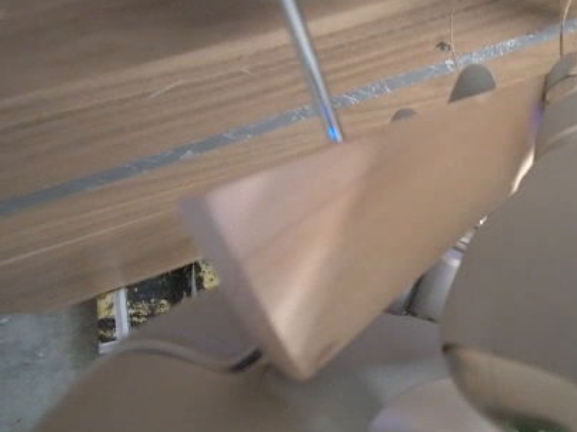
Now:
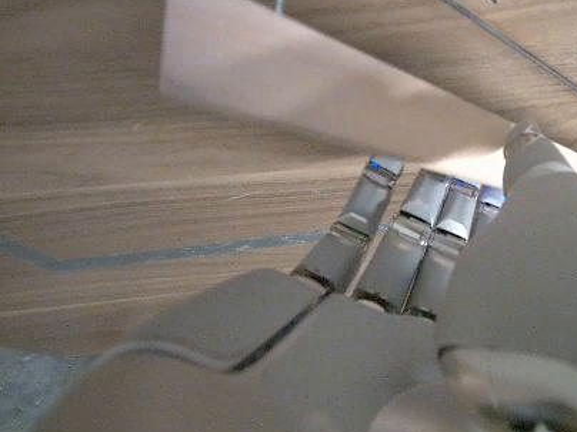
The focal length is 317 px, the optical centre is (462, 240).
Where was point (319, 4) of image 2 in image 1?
out of view
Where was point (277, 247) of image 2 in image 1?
[224, 147]
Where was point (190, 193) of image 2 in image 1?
[103, 95]
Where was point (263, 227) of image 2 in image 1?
[201, 125]
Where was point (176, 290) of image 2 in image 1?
[132, 216]
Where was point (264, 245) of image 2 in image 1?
[209, 148]
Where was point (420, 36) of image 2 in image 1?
out of view
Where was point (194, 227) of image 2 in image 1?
[124, 138]
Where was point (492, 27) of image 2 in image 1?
out of view
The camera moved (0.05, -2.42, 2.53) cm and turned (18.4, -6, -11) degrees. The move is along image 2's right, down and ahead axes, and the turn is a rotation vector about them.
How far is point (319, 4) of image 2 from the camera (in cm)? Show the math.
Match in image 1: out of view, so can't triangulate
Depth by eye ≈ 15.3 cm
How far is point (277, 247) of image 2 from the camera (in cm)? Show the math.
Match in image 1: (224, 147)
Lens distortion: small, but non-square pixels can throw off triangulation
Depth by eye ≈ 32.0 cm
